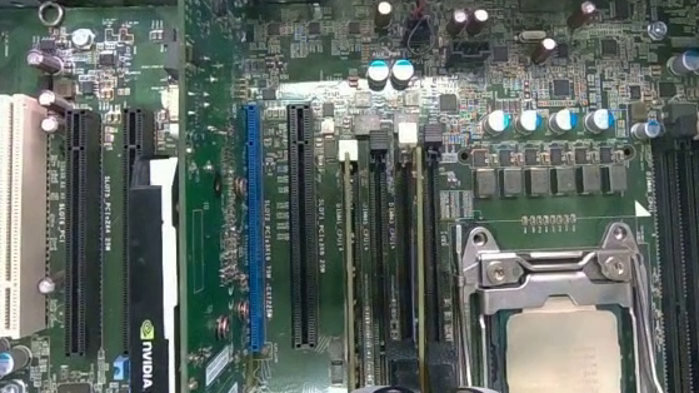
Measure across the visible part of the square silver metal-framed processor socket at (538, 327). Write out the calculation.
Physical span ≈ 7.5 cm
Edge pixels: (459, 329), (651, 326)
Span in the image = sqrt((651 - 459)^2 + (329 - 326)^2) = 192 px
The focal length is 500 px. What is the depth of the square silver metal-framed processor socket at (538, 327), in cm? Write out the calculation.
Distance = focal length * physical span / span in the image = 500 * 7.5 / 192 = 19.5 cm
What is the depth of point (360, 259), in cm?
18.8
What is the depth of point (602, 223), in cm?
19.5
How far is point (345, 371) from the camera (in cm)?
18.6
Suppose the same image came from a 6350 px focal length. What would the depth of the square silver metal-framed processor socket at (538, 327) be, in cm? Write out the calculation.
Distance = focal length * physical span / span in the image = 6350 * 7.5 / 192 = 248.0 cm
